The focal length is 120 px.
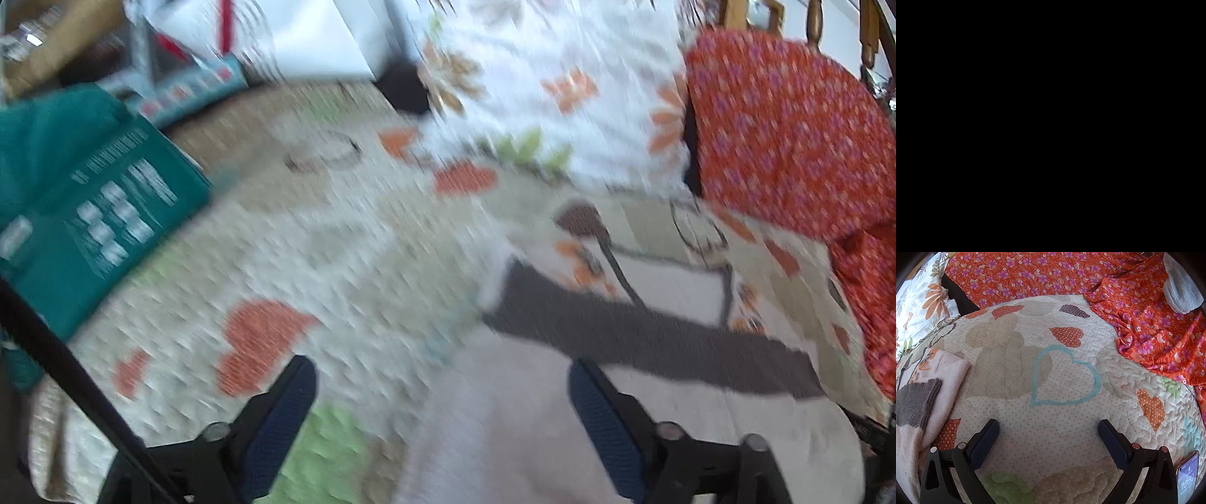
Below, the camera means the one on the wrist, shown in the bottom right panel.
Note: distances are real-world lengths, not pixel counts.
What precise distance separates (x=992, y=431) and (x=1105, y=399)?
11.8 cm

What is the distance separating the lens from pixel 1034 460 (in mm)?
87

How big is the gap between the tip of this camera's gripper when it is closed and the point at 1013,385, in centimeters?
5.5

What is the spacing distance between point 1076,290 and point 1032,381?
1.369 ft

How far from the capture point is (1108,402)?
0.386 feet

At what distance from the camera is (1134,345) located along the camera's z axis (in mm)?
155

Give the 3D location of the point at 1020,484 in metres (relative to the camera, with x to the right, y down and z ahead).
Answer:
(-0.024, 0.083, 0.072)

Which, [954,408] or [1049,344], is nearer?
[954,408]

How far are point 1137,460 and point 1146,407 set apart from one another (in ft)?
0.31

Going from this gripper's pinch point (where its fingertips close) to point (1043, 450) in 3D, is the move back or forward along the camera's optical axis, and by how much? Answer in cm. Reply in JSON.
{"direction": "back", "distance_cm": 3.7}

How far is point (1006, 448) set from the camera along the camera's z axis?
9.2 centimetres

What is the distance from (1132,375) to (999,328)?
238 mm

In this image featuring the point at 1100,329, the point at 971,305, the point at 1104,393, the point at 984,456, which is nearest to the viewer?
the point at 984,456

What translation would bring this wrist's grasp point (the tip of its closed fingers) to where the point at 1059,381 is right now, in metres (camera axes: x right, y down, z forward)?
(0.010, -0.041, 0.006)

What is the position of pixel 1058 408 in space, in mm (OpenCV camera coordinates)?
(9, 23, 117)

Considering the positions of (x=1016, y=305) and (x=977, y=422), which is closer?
(x=977, y=422)

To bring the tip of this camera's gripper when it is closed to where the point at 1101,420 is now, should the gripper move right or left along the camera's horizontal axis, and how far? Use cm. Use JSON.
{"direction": "right", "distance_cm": 4.7}

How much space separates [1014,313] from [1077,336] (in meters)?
0.15

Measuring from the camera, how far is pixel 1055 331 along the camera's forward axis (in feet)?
0.61

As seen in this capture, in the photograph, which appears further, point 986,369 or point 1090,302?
point 1090,302

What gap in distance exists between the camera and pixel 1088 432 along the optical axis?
101 millimetres

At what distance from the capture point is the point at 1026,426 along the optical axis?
0.10 metres

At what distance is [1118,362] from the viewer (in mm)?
153

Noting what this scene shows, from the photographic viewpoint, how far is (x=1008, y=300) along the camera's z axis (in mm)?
330

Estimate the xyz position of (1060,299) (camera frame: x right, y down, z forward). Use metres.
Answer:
(0.037, -0.275, 0.311)

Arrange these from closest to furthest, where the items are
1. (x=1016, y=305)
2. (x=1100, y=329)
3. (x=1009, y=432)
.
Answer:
1. (x=1009, y=432)
2. (x=1100, y=329)
3. (x=1016, y=305)

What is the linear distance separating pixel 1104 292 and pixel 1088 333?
19.6cm
